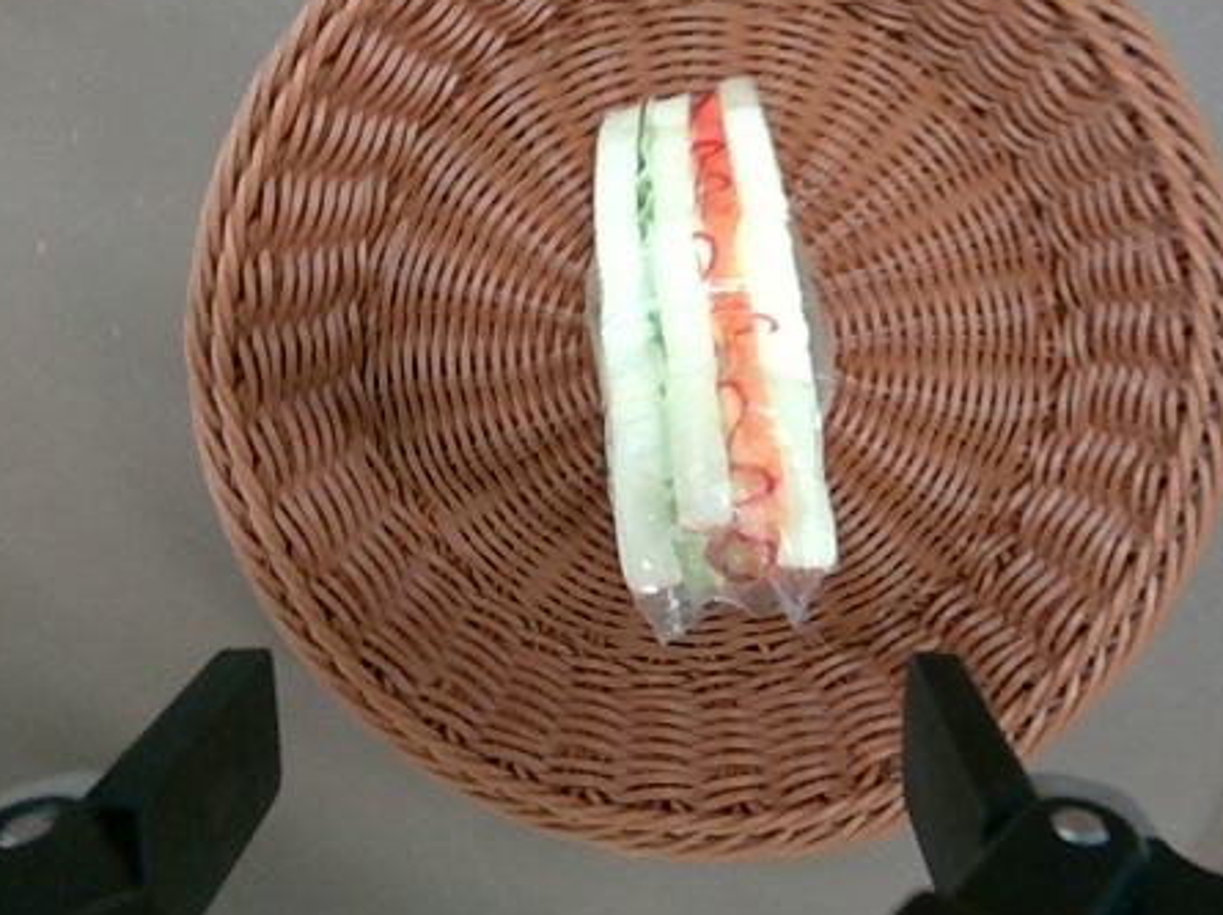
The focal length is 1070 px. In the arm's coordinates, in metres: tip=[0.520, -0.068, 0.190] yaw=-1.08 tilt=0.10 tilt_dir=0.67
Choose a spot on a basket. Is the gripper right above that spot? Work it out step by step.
Basket: pixel (397, 339)
Spot straight below the gripper: (623, 556)
Gap right in the picture ≈ -0.079 m
Gap up in the picture ≈ 0.037 m
Picture right, in the arm's axes = (cos(yaw), sin(yaw)) = (cos(-1.08), sin(-1.08)) = (0.471, -0.882)
Picture up, in the arm's axes = (-sin(yaw), cos(yaw)) = (0.882, 0.471)
Move = gap right · picture right + gap up · picture up = -0.079 · (0.471, -0.882) + 0.037 · (0.882, 0.471) = (-0.005, 0.087) m
Goal = tip + move = (0.520, -0.068) + (-0.005, 0.087) = (0.515, 0.019) m
Distance to move = √((-0.005)² + 0.087²) = 0.087 m
Lined up (within 0.02 m)? 0.087 ≥ 0.02, so no
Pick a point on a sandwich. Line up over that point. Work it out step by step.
Sandwich: pixel (713, 355)
Spot straight below the gripper: (623, 556)
Gap right in the picture ≈ 0.019 m
Gap up in the picture ≈ 0.040 m
Picture right, in the arm's axes = (cos(yaw), sin(yaw)) = (cos(-1.08), sin(-1.08)) = (0.471, -0.882)
Picture up, in the arm's axes = (-sin(yaw), cos(yaw)) = (0.882, 0.471)
Move = gap right · picture right + gap up · picture up = 0.019 · (0.471, -0.882) + 0.040 · (0.882, 0.471) = (0.044, 0.002) m
Goal = tip + move = (0.520, -0.068) + (0.044, 0.002) = (0.564, -0.066) m
Distance to move = √(0.044² + 0.002²) = 0.044 m
Lined up before the move (within 0.02 m)? 0.044 ≥ 0.02, so no
